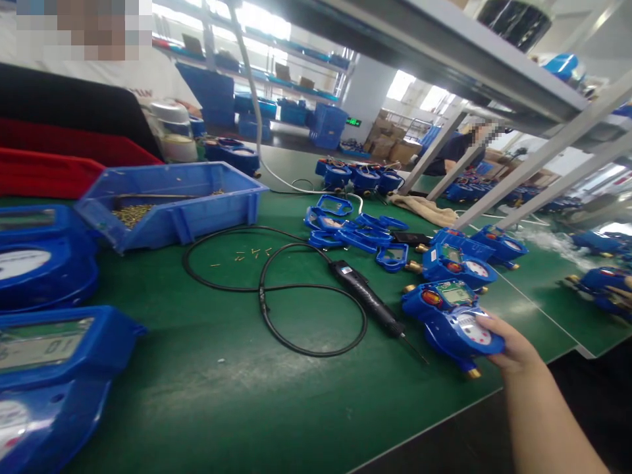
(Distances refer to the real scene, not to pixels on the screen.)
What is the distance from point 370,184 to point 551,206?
1.53 metres

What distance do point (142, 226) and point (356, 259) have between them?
1.263 ft

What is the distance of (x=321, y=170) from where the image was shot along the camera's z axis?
28.45 inches

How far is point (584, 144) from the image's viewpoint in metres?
0.43

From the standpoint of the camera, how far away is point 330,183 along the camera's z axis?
2.351ft

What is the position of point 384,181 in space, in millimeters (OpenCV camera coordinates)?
(283, -301, 820)

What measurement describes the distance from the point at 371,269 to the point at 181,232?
381mm

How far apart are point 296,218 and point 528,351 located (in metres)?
0.59

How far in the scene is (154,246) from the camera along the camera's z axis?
39.4 centimetres

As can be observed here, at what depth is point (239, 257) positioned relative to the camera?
0.43 metres

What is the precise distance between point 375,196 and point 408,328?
65.4cm

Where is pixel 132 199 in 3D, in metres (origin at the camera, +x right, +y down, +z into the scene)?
(-0.341, -0.096, 0.450)

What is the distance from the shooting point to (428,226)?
0.70m

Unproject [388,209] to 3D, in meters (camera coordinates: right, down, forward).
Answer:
(0.272, -0.135, 0.747)

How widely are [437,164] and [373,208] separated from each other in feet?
4.33

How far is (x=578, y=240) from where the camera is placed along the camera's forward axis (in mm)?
919

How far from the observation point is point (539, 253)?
743mm

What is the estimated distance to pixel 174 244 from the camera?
41.8 centimetres
